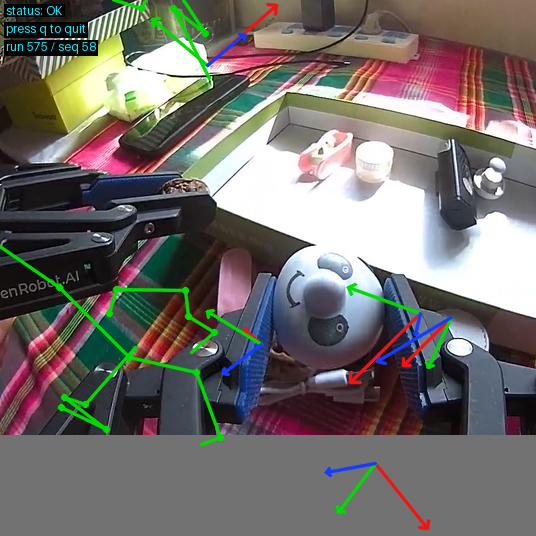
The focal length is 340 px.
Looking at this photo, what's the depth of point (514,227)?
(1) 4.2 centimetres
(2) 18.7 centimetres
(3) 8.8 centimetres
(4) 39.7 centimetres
(2) 18.7 centimetres
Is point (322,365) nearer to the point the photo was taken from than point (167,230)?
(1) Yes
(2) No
(1) Yes
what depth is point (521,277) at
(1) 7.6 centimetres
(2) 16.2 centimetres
(2) 16.2 centimetres
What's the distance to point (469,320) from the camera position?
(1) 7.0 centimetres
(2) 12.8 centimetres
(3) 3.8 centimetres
(2) 12.8 centimetres
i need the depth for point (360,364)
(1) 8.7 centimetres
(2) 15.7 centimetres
(2) 15.7 centimetres
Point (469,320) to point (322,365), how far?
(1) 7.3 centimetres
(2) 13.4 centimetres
(1) 7.3 centimetres
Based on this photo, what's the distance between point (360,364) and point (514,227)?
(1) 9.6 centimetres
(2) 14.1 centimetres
(2) 14.1 centimetres
